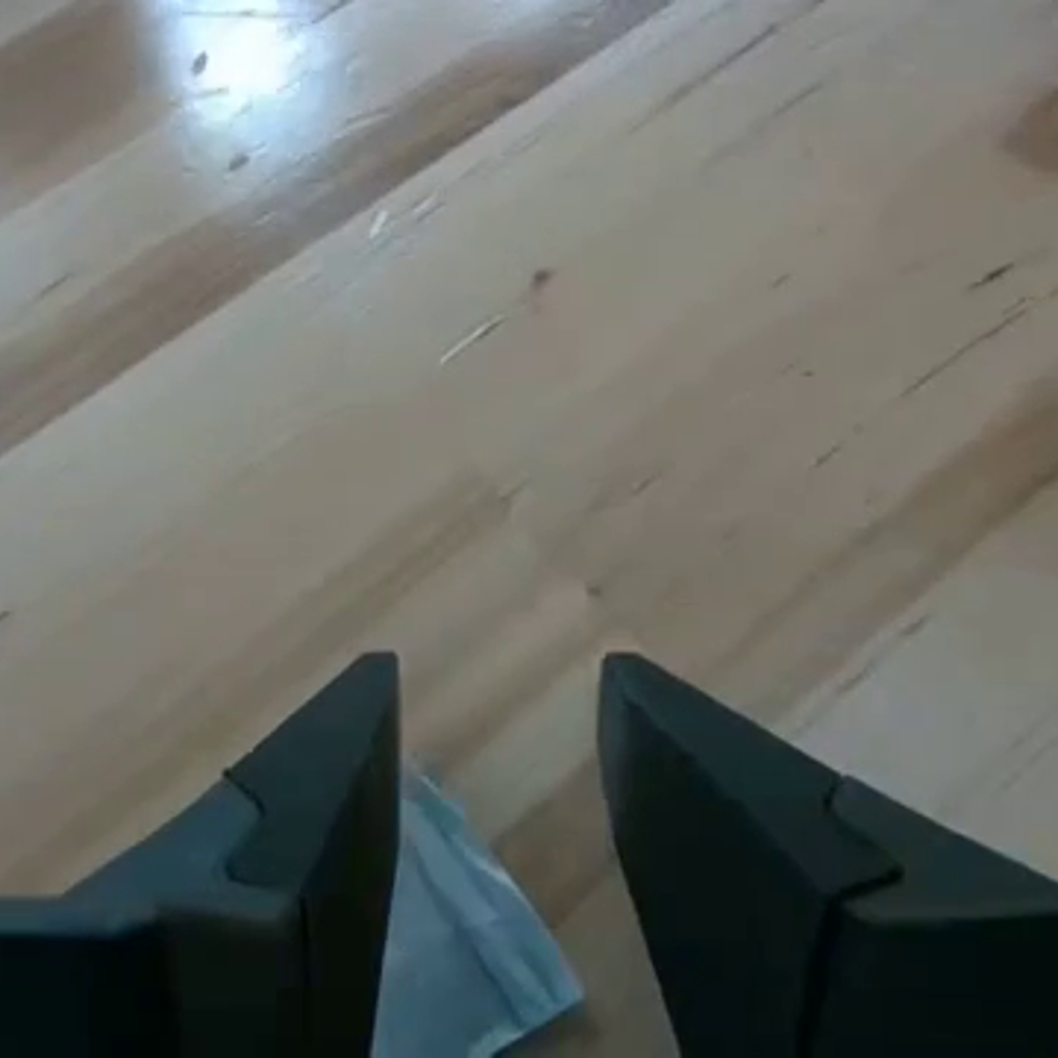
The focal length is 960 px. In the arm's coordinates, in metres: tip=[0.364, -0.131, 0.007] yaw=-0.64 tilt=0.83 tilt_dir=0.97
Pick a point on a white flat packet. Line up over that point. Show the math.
White flat packet: at (462, 938)
Where the gripper would land: (512, 710)
Gap right in the picture ~ -0.006 m
Gap up in the picture ~ -0.025 m
Picture right, in the arm's axes = (cos(yaw), sin(yaw)) = (cos(-0.64), sin(-0.64)) = (0.802, -0.597)
Picture up, in the arm's axes = (-sin(yaw), cos(yaw)) = (0.597, 0.802)
Move = gap right * picture right + gap up * picture up = -0.006 * (0.802, -0.597) + (-0.025) * (0.597, 0.802) = (-0.020, -0.016) m
New position = tip + move = (0.364, -0.131) + (-0.020, -0.016) = (0.344, -0.147) m
Distance to move = sqrt((-0.020)**2 + (-0.016)**2) = 0.026 m
Lined up before moving (within 0.02 m)? 0.026 >= 0.02, so no
